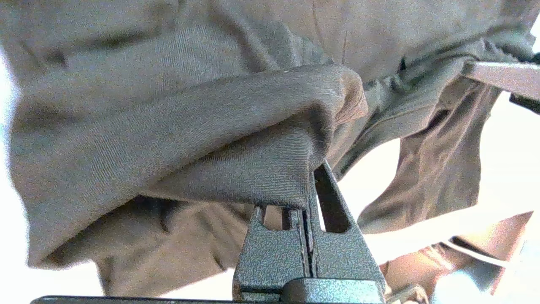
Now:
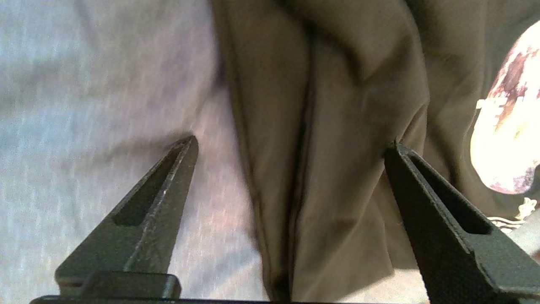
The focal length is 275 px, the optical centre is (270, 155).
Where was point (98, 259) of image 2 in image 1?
on the gripper
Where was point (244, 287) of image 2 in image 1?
[93, 280]
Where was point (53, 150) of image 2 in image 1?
out of view
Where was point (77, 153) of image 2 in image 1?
out of view
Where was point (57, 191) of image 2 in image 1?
out of view
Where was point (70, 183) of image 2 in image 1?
out of view
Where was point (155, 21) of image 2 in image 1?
out of view
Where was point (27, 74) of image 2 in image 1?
out of view
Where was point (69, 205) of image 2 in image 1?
out of view
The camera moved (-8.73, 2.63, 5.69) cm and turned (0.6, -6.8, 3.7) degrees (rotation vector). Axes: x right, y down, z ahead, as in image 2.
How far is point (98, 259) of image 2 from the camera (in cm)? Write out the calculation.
Same point in image 1: it moves with the camera, so can't triangulate
Depth ≈ 6.5 cm
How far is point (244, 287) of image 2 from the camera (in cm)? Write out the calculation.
Same point in image 1: (93, 280)
Lens distortion: small
Corrected for the turn = (93, 280) rotated by (-0.6, 6.8, -3.7) degrees = (143, 285)
Disparity in x = 143 - 244 = -101 px
Pixels from centre = 143 - 270 = -127 px
Depth = (focal length · move right - pixels from centre · move ahead) / disparity = (275 · (-8.73) - (-127) · 5.69) / (-101) = (-2400.75 - (-722.63)) / (-101) = -1678.12 / (-101) = 16.6 cm
